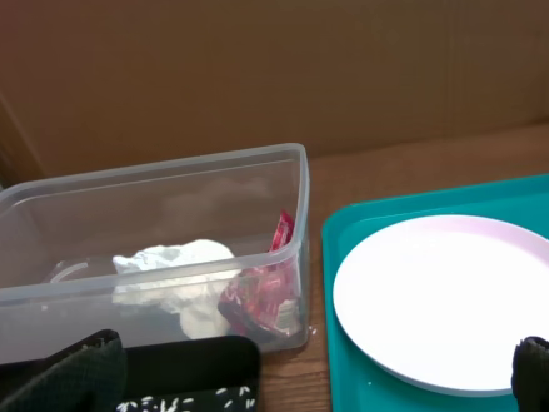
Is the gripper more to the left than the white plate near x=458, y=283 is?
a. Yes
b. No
a. Yes
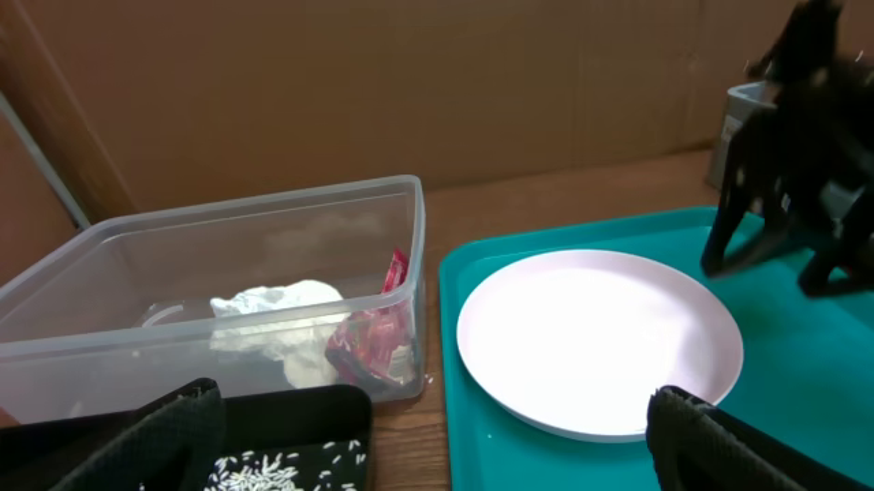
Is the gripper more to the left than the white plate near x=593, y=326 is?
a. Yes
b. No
a. Yes
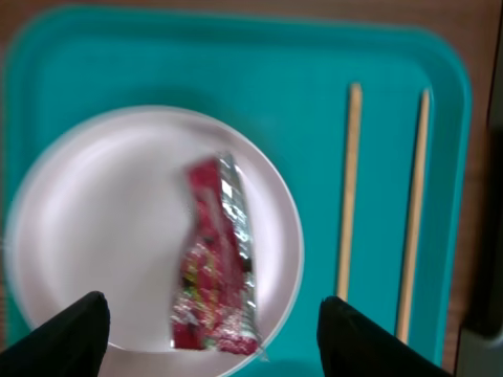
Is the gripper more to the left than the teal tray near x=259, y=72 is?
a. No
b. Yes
b. Yes
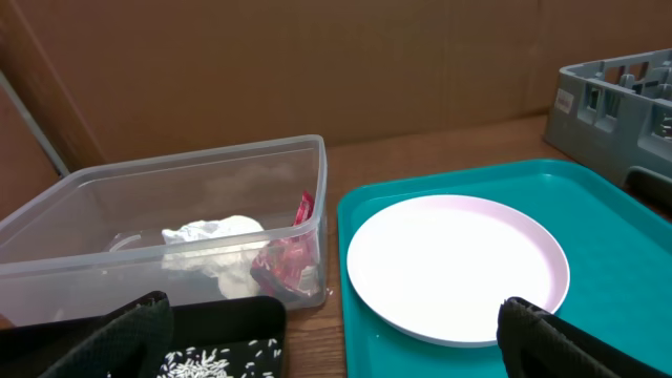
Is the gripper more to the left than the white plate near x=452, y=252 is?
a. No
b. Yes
b. Yes
